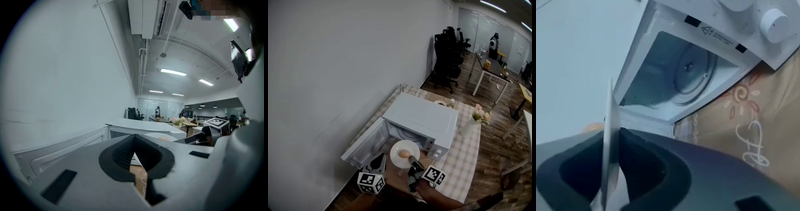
Let me know the depth of pixel (x=566, y=24).
Options: 119.2 centimetres | 68.7 centimetres | 39.6 centimetres
Answer:
68.7 centimetres
Work out how far pixel (x=697, y=82) is from the camera's viewpoint.
Options: 16.9 centimetres | 35.2 centimetres | 3.9 centimetres | 8.1 centimetres
Answer:
35.2 centimetres
Check the photo: how much farther is pixel (x=722, y=102) than pixel (x=665, y=2)?
Options: 36.1 centimetres | 21.4 centimetres | 103.3 centimetres | 61.1 centimetres
Answer:
21.4 centimetres
Range to pixel (x=720, y=94)?
Options: 33.9 centimetres | 11.1 centimetres | 59.2 centimetres | 19.4 centimetres
Answer:
33.9 centimetres
